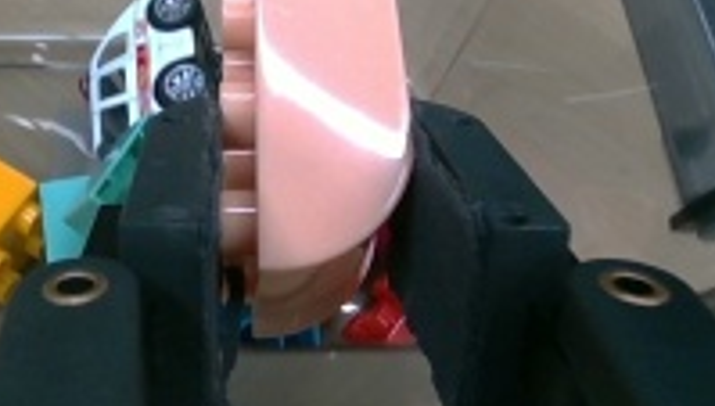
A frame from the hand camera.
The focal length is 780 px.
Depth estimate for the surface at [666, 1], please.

156 mm.

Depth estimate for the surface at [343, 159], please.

90 mm.

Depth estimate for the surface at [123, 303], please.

66 mm.

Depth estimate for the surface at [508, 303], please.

77 mm.

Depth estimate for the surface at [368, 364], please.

93 mm.

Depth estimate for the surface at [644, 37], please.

161 mm.

